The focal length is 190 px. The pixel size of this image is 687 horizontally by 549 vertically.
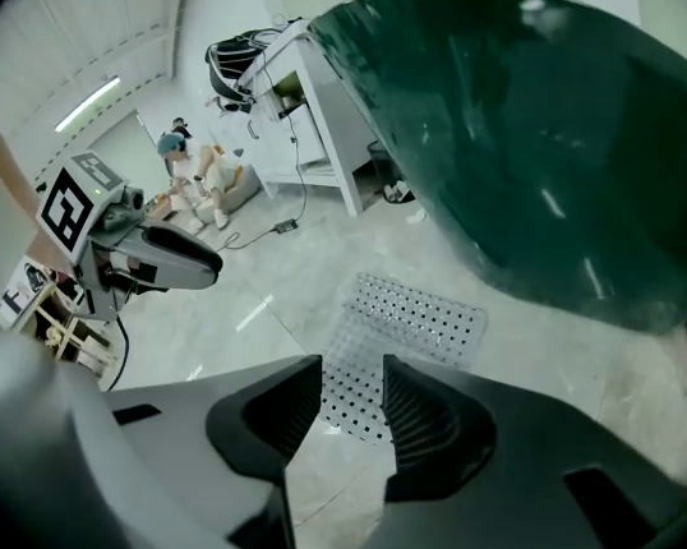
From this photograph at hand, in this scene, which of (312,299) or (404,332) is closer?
(404,332)

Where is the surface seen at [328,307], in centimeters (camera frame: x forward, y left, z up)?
(59.2, 4.6, -10.1)

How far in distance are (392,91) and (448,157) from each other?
13.2 centimetres

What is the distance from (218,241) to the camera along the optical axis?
49.68 inches

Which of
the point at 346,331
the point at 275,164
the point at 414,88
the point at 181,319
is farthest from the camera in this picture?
the point at 275,164

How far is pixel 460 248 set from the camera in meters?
0.438

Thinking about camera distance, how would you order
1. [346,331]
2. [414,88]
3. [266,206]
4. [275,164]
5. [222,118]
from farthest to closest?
[222,118], [266,206], [275,164], [346,331], [414,88]

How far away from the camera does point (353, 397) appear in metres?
0.402

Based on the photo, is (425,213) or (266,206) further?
(266,206)

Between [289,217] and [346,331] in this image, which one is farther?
[289,217]

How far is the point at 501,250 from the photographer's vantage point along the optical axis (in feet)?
1.076

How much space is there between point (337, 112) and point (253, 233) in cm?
85.0

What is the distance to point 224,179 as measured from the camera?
4.601 ft

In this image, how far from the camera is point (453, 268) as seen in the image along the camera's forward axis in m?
0.530

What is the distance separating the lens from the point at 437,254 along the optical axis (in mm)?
585

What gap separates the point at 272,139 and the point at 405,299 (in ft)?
3.283

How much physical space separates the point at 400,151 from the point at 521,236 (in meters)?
0.277

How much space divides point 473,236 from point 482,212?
0.083 metres

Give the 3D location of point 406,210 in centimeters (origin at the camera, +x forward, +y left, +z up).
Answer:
(79.4, -27.8, 28.4)

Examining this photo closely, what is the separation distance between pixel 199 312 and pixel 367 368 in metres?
0.826

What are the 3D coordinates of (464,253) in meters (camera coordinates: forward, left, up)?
(0.445, -0.312, 0.052)

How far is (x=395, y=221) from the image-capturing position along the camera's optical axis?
766 mm

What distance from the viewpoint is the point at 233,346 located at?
607 mm
